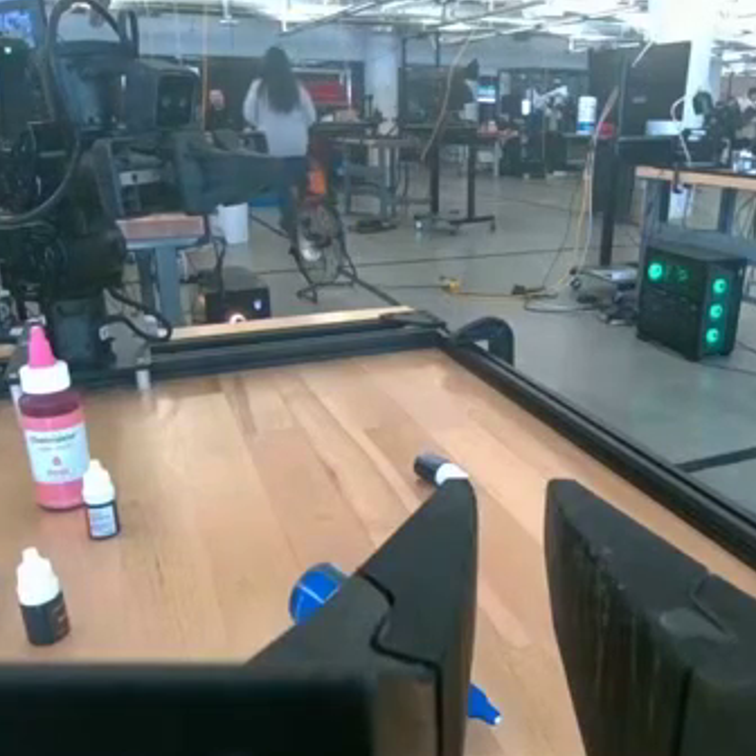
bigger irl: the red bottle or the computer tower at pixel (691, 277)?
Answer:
the computer tower
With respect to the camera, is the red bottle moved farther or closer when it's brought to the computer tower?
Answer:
farther
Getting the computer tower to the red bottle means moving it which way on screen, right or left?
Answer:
left
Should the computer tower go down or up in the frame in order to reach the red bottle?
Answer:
down
